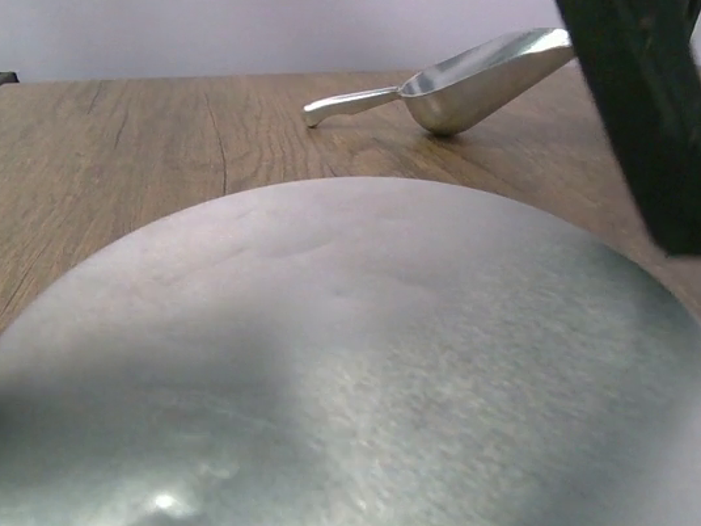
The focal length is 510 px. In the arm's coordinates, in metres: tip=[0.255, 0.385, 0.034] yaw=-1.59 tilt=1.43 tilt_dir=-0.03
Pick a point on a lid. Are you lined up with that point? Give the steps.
Lid: at (347, 405)
Spot straight below the gripper: (340, 485)
Gap right in the picture ≈ -0.002 m
Gap up in the picture ≈ -0.024 m (as if seen from straight overhead; perspective puts the point's pixel above the landing spot)
Picture right, in the arm's axes = (cos(yaw), sin(yaw)) = (cos(-1.59), sin(-1.59)) = (-0.019, -1.000)
Picture up, in the arm's axes = (-sin(yaw), cos(yaw)) = (1.000, -0.019)
Move = gap right × picture right + gap up × picture up = -0.002 × (-0.019, -1.000) + (-0.024) × (1.000, -0.019) = (-0.024, 0.002) m
Target = tip + move = (0.255, 0.385) + (-0.024, 0.002) = (0.231, 0.387) m
Length of the move = √((-0.024)² + 0.002²) = 0.024 m
Lined up (within 0.02 m)? 0.024 ≥ 0.02, so no
